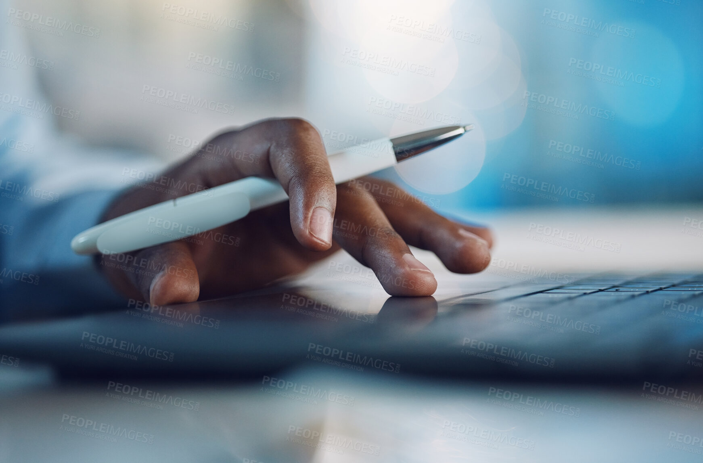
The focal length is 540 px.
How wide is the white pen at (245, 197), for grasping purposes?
About 0.010 m.
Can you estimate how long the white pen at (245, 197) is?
Best guess, 0.136 m.
